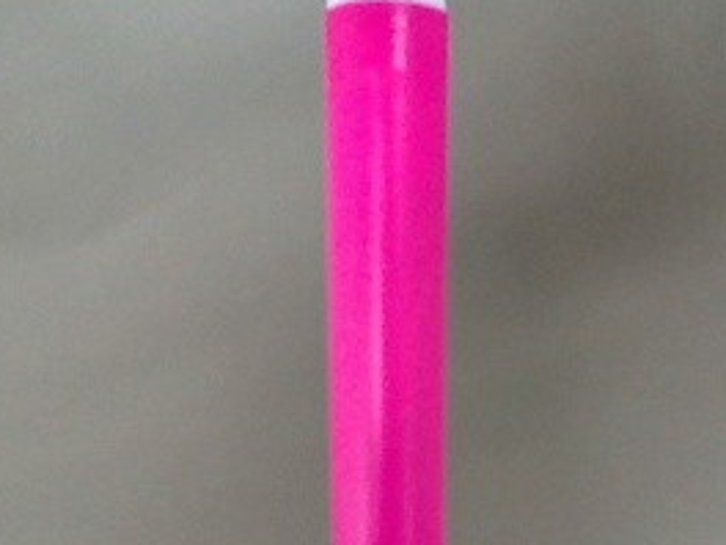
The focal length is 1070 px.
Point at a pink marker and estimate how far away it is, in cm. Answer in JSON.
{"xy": [386, 31], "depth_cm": 11.4}
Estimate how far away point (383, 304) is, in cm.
12.2
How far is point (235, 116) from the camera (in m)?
0.36
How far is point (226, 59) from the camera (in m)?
0.35
